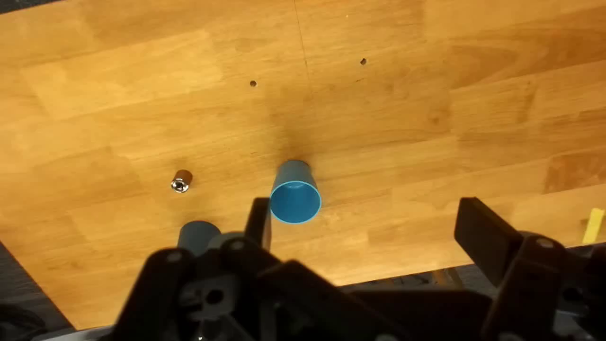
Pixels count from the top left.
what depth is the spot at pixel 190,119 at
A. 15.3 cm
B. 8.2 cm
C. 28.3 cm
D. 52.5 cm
D

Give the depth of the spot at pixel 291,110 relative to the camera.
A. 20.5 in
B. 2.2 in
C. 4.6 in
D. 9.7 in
A

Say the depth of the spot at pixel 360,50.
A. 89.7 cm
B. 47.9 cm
B

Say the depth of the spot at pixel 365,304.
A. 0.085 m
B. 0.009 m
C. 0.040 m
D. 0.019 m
A

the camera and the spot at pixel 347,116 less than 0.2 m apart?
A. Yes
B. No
B

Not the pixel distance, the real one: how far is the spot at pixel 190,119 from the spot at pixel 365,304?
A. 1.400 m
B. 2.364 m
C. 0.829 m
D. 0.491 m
D

